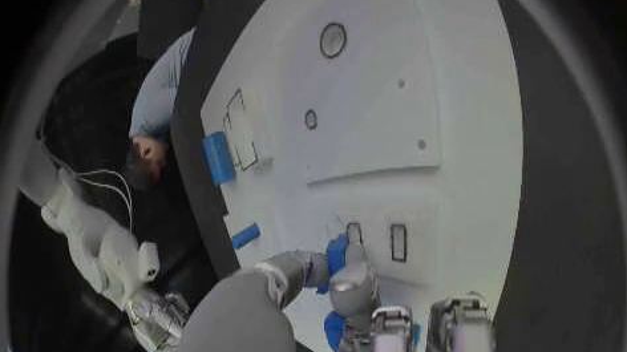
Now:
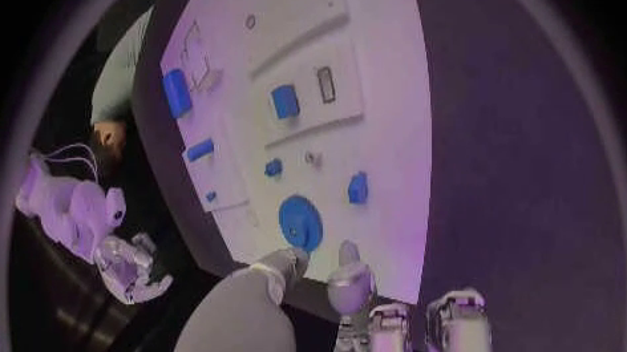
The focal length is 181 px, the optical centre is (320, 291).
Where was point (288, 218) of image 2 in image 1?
[335, 336]
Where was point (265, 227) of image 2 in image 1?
[306, 320]
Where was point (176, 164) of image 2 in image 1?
[217, 222]
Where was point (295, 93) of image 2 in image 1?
[360, 233]
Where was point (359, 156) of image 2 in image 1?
[417, 313]
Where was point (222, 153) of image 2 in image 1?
[268, 242]
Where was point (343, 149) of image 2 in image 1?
[402, 302]
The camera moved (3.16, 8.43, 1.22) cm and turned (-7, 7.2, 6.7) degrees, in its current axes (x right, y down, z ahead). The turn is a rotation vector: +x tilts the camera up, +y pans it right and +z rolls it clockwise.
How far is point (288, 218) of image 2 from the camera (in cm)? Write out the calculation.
Match in image 1: (335, 336)
Lens distortion: too large to triangulate
Estimated depth ≈ 20.4 cm
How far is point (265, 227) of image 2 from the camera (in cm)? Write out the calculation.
Match in image 1: (306, 320)
Lens distortion: too large to triangulate
Estimated depth ≈ 26.1 cm
